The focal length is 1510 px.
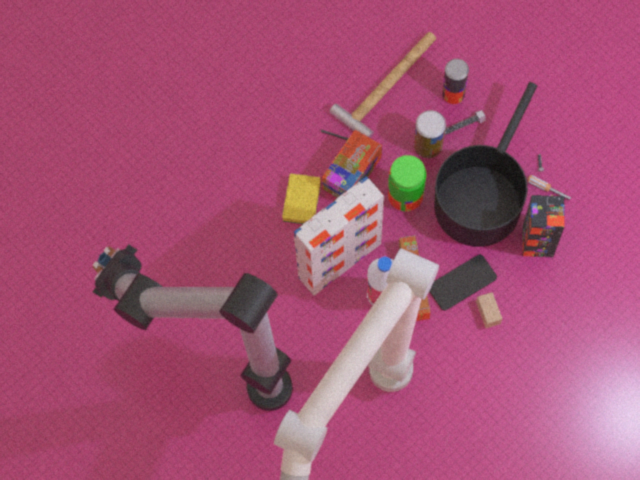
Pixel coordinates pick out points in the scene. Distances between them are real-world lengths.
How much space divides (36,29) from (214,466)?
1132 mm

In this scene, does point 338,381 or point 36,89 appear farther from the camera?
point 36,89

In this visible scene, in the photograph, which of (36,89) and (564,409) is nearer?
(564,409)

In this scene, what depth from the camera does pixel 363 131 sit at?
11.220 feet

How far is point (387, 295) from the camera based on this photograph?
9.267 ft

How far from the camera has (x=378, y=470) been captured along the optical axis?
317.6cm

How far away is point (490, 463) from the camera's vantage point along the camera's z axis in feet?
10.422

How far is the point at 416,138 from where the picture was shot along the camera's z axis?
3.360 metres

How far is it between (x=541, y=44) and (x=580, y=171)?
329 millimetres

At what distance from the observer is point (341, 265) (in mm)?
3274

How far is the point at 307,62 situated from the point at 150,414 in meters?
0.899

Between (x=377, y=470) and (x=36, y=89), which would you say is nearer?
(x=377, y=470)

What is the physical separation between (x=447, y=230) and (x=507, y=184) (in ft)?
0.605

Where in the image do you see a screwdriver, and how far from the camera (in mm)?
(545, 186), 3373 mm

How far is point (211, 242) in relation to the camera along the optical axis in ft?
11.029

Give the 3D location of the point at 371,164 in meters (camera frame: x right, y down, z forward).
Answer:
(0.115, -0.168, 3.367)

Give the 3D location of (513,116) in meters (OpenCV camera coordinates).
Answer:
(0.424, -0.271, 3.314)

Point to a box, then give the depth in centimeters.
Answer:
(339, 235), 309.4 centimeters

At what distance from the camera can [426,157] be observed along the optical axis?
3.413 meters
